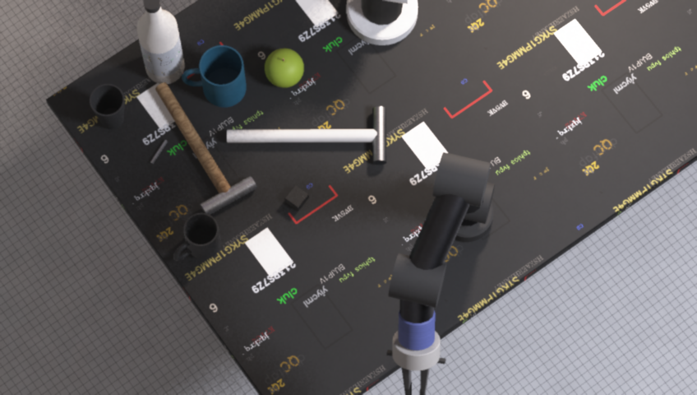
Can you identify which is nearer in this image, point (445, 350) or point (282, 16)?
point (282, 16)

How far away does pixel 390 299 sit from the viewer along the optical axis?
4.53m

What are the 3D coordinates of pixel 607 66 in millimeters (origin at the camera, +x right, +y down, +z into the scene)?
(503, -254, 4685)

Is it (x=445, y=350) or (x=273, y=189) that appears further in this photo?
(x=445, y=350)

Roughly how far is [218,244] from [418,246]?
594 millimetres

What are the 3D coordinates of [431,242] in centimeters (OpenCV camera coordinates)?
(14.0, 7.5, 405.7)

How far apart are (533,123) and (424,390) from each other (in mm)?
675

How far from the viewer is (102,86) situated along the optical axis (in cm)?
458.3

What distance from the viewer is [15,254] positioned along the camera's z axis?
17.299 ft

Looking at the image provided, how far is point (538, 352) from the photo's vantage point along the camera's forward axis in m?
5.19

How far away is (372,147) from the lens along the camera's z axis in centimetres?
461.6

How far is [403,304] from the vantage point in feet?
13.46

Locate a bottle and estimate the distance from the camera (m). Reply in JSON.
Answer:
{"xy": [160, 44], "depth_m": 4.504}

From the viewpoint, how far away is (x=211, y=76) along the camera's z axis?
4.68 meters

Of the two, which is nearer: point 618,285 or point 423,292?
point 423,292

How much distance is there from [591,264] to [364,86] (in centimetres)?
84.1

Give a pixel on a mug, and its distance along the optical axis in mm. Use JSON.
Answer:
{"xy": [220, 76], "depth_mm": 4682}

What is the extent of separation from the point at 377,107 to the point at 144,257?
86.4cm

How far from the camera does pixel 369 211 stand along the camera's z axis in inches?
180.70
